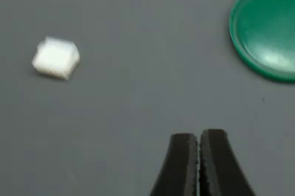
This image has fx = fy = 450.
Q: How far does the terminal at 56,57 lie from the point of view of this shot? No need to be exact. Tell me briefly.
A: Estimated at 32 centimetres.
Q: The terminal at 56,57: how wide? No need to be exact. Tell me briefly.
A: Roughly 3 centimetres.
